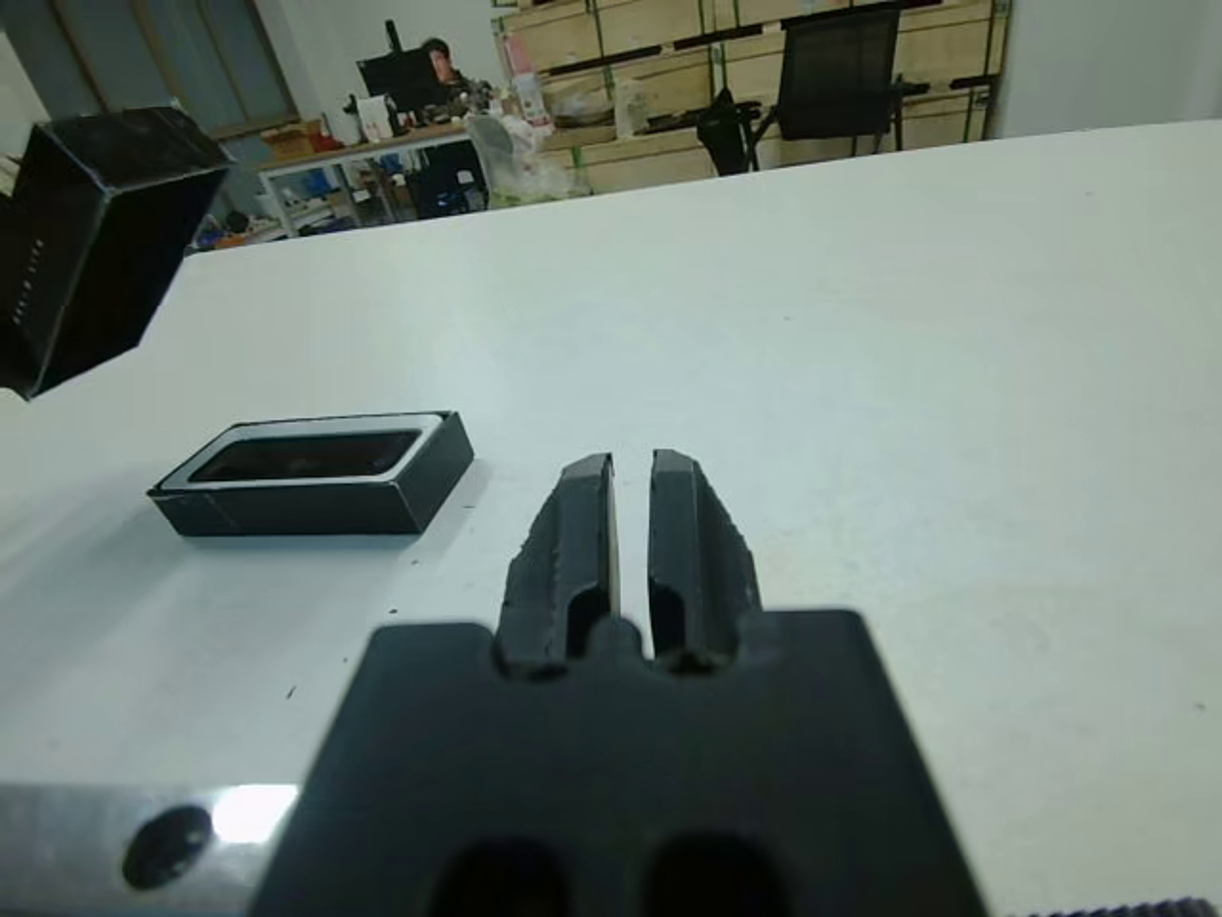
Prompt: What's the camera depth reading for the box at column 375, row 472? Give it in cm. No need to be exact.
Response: 20 centimeters

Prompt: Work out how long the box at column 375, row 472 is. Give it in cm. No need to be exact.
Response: 12 centimeters

